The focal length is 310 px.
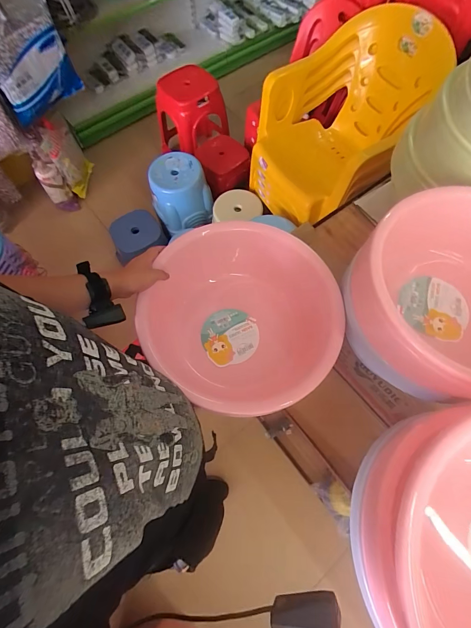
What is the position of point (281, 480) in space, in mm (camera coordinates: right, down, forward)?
(176, 643, 1191)

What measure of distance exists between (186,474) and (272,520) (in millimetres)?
926

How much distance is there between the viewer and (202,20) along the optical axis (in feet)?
6.622

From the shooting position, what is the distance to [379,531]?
1.515 feet

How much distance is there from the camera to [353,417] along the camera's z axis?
71.2 cm

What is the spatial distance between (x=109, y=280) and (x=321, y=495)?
1.079m

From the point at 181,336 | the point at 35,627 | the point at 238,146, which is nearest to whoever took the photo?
the point at 35,627

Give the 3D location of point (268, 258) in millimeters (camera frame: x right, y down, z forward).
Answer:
(77, -129, 721)

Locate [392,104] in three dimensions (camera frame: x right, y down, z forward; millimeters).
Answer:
(563, -754, 1106)

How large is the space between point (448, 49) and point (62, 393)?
135.1 centimetres

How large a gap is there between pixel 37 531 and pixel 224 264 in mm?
615

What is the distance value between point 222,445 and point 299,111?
136.6 cm

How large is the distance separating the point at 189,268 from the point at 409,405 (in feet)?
1.965

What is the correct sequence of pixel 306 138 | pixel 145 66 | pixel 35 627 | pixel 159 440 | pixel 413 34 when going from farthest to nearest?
pixel 145 66, pixel 306 138, pixel 413 34, pixel 159 440, pixel 35 627

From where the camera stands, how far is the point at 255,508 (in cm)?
116.2

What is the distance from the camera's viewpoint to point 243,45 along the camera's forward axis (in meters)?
2.237

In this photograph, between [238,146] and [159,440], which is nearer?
[159,440]

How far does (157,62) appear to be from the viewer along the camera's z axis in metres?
2.184

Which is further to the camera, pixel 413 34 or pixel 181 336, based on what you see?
pixel 413 34

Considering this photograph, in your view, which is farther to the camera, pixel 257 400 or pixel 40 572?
pixel 257 400

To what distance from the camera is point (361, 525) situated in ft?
1.573

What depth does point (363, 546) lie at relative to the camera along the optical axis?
464 millimetres

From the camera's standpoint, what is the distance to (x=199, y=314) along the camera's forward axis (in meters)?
0.751
